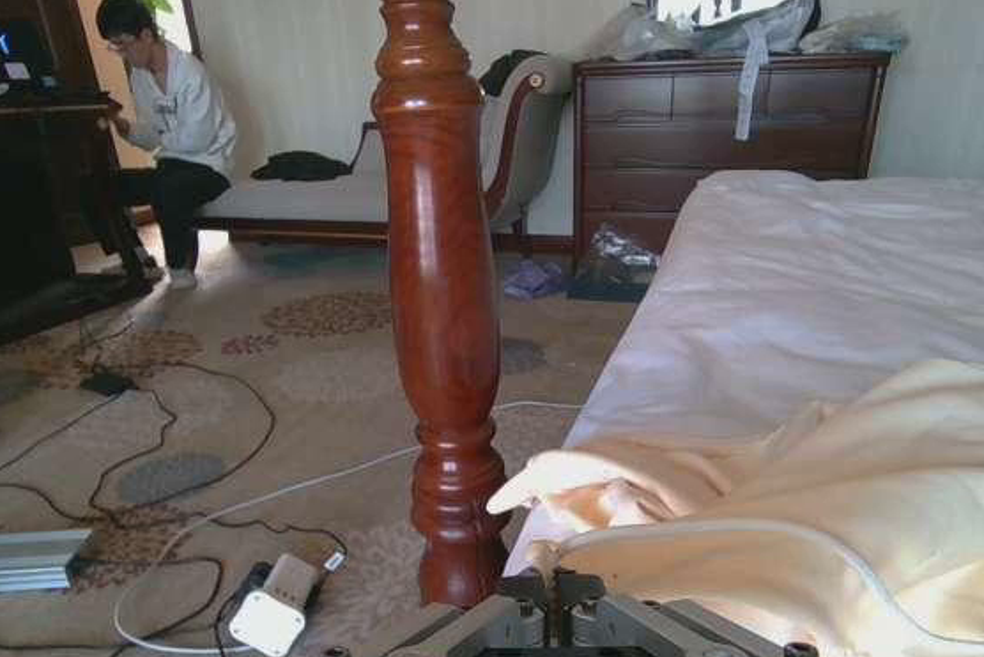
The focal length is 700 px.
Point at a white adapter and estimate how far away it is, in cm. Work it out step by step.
Location: (266, 622)
Opposite edges: (253, 647), (306, 561)
Size in the image = √((306 - 253)² + (647 - 561)²) = 101 px
Real size ≈ 17.6 cm
Distance = focal length × real size / size in the image = 700 × 17.6 / 101 = 122.0 cm
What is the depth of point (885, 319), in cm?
62.3
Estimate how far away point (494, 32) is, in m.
3.272
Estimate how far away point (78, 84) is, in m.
3.918
